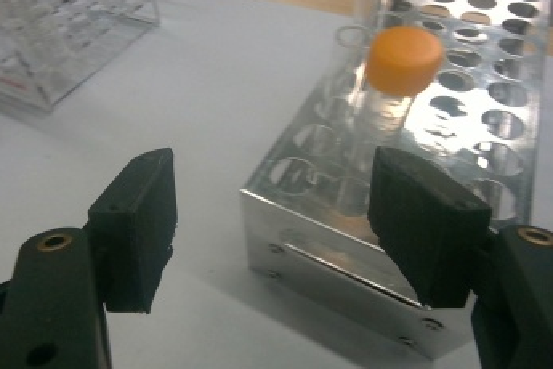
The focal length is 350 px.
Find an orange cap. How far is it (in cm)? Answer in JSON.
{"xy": [404, 52], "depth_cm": 10.0}
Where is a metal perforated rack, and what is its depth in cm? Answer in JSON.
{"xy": [472, 125], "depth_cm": 15.6}
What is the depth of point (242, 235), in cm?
21.0
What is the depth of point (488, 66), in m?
0.18
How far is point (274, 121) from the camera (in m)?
0.27
